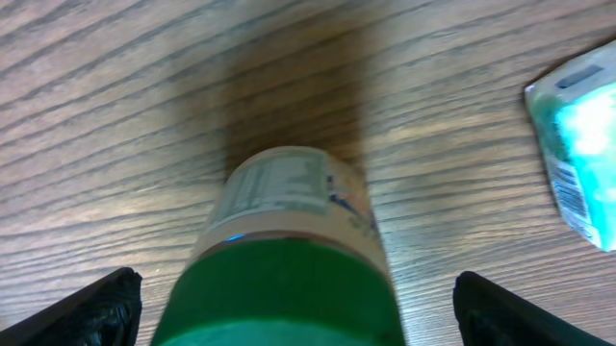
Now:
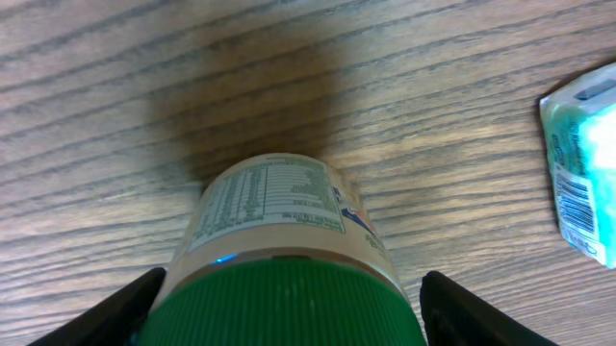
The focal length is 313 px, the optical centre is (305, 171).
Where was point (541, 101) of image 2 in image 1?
[526, 89]
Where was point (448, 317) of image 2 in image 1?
on the gripper
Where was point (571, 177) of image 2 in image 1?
[559, 163]
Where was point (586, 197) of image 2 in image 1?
[574, 183]
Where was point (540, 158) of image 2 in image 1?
[532, 143]
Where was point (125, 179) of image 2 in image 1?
[150, 175]
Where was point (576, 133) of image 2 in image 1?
[554, 121]
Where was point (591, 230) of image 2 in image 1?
[584, 214]
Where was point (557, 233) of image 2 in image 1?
[558, 216]
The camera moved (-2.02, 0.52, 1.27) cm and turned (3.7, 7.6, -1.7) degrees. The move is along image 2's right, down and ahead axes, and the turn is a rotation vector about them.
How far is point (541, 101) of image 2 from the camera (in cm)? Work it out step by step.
Same point in image 1: (526, 89)
Lens distortion: small
Corrected for the turn = (526, 89) rotated by (-3.7, -7.6, 1.7) degrees = (468, 121)
Parallax in x = 468 - 541 = -73 px
Pixels from centre = 468 - 305 = 163 px
Depth = (focal length * move right - pixels from centre * move ahead) / parallax = (313 * (-2.02) - 163 * 1.27) / (-73) = (-632.26 - 207.01) / (-73) = -839.27 / (-73) = 11.5 cm
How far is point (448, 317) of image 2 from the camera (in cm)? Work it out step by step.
Same point in image 1: it moves with the camera, so can't triangulate
Depth by eye ≈ 7.8 cm
